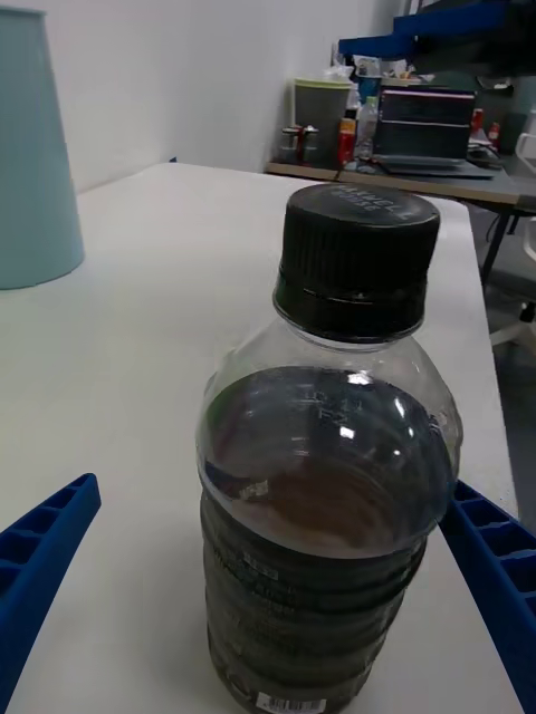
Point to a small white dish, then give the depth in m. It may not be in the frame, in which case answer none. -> none
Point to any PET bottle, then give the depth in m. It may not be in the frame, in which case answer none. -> <329, 468>, 0.091m
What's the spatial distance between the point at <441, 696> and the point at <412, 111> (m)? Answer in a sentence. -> The point at <412, 111> lies at a distance from the point at <441, 696> of about 1.727m.
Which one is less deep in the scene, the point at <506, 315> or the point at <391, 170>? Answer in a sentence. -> Of the point at <391, 170> and the point at <506, 315>, the one nearer the lens is the point at <391, 170>.
